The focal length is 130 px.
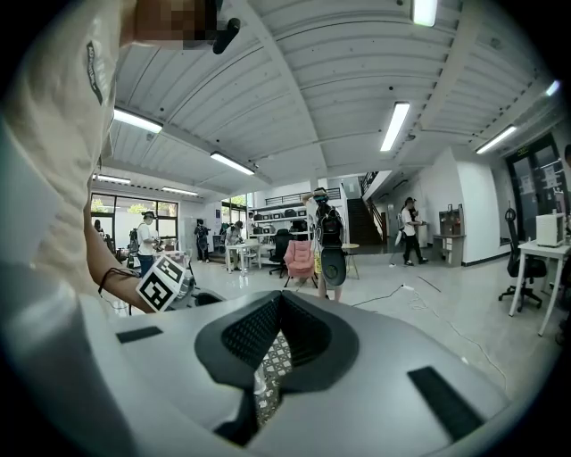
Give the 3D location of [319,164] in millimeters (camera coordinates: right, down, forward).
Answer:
(952, -1714, 3471)

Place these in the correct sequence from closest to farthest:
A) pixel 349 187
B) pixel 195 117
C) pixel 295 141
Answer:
pixel 195 117
pixel 295 141
pixel 349 187

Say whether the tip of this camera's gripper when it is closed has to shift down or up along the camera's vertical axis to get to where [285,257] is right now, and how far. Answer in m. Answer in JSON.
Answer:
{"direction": "down", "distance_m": 0.537}

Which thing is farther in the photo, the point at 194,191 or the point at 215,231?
the point at 215,231

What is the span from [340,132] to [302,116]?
2.789 ft

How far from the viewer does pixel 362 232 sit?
456.2 cm

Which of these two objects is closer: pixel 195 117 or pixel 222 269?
pixel 195 117

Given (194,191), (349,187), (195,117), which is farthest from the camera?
(349,187)

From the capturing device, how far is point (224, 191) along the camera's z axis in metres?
4.49

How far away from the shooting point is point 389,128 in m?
1.39

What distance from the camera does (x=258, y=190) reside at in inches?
174.20

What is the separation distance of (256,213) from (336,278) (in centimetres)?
343.7

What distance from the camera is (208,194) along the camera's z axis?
4662 millimetres

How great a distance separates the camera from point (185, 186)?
3.88m

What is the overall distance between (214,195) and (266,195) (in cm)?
199.2

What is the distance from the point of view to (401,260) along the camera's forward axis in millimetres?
2910

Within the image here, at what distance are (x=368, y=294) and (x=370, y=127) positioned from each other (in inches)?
113.55

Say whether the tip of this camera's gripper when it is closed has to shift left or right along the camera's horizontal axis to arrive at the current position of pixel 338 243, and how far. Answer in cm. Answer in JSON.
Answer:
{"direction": "right", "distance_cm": 59.9}

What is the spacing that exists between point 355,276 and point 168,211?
21.909ft

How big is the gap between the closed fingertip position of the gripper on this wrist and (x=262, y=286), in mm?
2705

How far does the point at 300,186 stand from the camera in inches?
187.76

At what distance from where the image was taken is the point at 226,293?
221.5 centimetres

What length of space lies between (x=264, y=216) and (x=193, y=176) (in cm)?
246.2

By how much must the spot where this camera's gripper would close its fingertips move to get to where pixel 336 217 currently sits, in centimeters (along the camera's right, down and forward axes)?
(57.3, -15.7, 132.1)

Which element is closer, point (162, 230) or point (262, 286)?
point (262, 286)

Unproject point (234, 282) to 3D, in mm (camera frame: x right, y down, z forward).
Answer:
(-1130, 1233, 2761)

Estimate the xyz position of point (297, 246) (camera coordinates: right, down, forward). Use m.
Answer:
(0.265, 0.433, 2.887)
